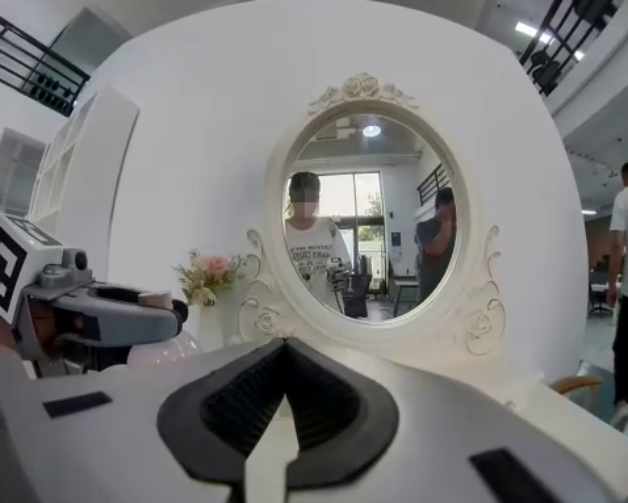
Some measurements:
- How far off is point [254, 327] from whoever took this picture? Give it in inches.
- Estimated at 18.1 inches.
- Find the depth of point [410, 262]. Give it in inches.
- That's 18.9 inches.
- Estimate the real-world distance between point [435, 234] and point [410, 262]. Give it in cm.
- 9.6 centimeters
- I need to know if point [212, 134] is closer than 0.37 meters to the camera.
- Nope.
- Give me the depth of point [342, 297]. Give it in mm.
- Somewhere near 479 millimeters.
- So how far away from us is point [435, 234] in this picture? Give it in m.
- Somewhere near 0.472 meters.
